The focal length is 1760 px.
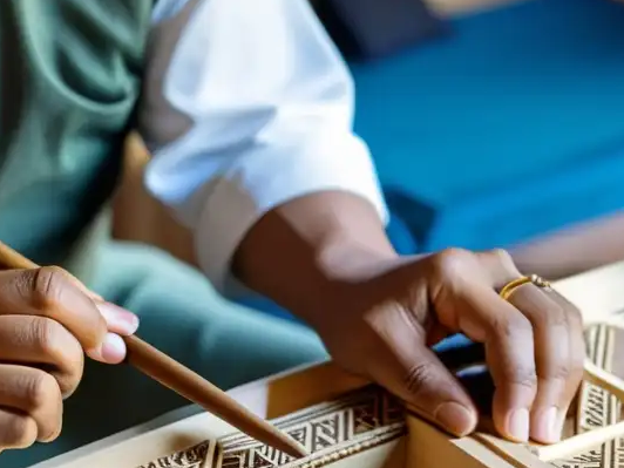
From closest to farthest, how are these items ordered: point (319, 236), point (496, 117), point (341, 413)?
point (341, 413) < point (319, 236) < point (496, 117)

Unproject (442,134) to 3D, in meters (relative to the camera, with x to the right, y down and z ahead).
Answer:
(0.17, -0.13, 2.35)

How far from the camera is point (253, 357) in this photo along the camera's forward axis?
62.0 inches

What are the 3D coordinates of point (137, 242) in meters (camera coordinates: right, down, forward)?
(-0.25, 0.01, 2.55)

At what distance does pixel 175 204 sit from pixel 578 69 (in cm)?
109

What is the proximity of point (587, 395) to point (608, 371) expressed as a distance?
0.05 m

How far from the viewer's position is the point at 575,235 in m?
2.46

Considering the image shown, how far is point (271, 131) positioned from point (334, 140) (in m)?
0.06

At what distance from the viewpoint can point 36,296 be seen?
3.77 ft

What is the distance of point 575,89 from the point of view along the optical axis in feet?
8.20

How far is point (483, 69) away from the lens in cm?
257

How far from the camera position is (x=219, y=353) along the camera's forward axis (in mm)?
1585

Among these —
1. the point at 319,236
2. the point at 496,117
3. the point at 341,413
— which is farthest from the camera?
the point at 496,117

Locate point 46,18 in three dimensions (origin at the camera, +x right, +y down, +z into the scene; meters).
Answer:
(-0.23, -0.18, 1.50)

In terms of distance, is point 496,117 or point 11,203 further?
point 496,117

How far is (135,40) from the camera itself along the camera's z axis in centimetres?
156

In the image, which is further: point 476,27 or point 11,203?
point 476,27

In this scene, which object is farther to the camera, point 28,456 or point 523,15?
point 523,15

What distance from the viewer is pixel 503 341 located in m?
1.24

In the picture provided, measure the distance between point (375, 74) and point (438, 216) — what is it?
464 millimetres

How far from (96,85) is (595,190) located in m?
0.89

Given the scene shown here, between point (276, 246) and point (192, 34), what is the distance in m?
0.22

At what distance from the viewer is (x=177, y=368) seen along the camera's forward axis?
118 centimetres
